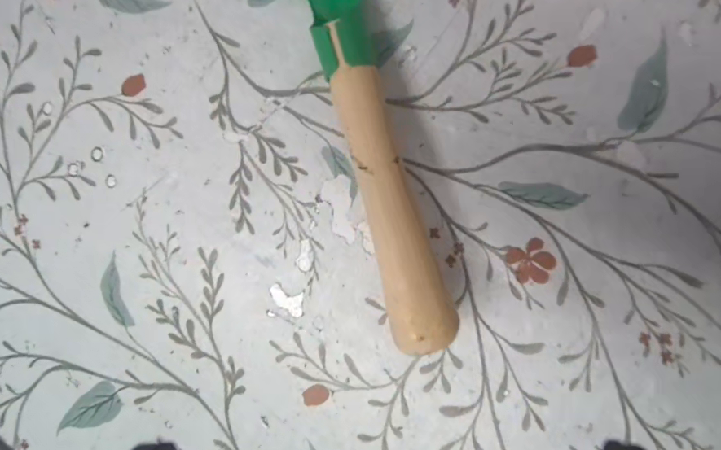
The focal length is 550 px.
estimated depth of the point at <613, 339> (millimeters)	183
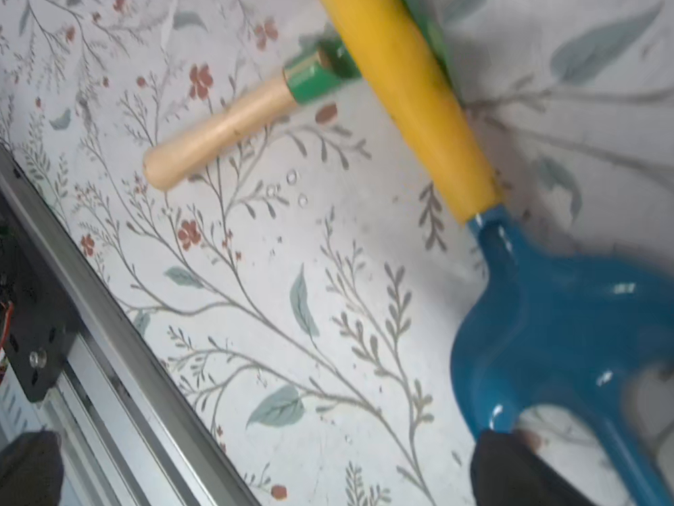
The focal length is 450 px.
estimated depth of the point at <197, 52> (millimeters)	233
